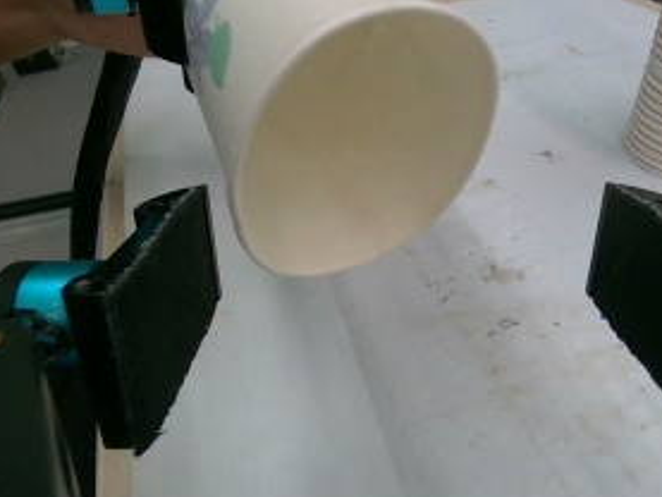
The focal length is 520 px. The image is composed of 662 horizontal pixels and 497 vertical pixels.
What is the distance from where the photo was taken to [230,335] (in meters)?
0.238

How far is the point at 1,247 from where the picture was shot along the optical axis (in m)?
1.339

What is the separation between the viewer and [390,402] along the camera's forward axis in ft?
0.666

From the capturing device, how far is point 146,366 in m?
0.081

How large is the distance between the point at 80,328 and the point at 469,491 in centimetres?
14.9

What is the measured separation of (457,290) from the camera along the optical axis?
0.243m

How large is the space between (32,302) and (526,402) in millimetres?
174

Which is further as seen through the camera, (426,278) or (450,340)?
(426,278)

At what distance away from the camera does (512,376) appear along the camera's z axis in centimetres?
20.5

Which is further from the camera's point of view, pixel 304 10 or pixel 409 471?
pixel 409 471

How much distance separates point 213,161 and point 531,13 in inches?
14.56

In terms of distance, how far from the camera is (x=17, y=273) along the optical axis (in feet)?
0.284

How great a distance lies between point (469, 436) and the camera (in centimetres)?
18.9

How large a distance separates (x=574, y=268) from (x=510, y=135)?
0.424 feet

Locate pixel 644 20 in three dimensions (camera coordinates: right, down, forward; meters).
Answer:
(0.298, -0.217, 0.472)

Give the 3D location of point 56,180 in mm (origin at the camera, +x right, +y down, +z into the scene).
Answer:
(-791, -197, 1540)

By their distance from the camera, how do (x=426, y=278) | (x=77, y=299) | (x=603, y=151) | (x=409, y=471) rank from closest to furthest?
1. (x=77, y=299)
2. (x=409, y=471)
3. (x=426, y=278)
4. (x=603, y=151)

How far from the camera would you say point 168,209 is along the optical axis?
9.7 cm

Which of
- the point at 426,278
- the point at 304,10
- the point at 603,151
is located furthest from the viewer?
the point at 603,151

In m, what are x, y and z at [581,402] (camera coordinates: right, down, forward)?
(0.096, 0.059, 0.193)

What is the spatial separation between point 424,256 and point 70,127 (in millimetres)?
1823

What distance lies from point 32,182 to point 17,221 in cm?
18.4

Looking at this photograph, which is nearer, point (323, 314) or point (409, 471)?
point (409, 471)
